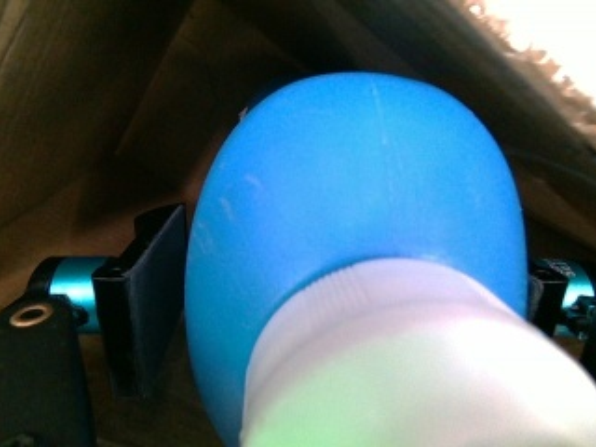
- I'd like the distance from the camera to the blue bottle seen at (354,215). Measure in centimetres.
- roughly 6.7 centimetres
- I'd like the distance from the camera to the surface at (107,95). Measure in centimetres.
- roughly 13.5 centimetres
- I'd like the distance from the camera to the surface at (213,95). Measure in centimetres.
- roughly 19.7 centimetres
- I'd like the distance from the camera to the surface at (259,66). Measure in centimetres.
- roughly 19.4 centimetres
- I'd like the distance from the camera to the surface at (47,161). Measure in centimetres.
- roughly 11.1 centimetres
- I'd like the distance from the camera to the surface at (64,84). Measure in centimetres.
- roughly 9.4 centimetres
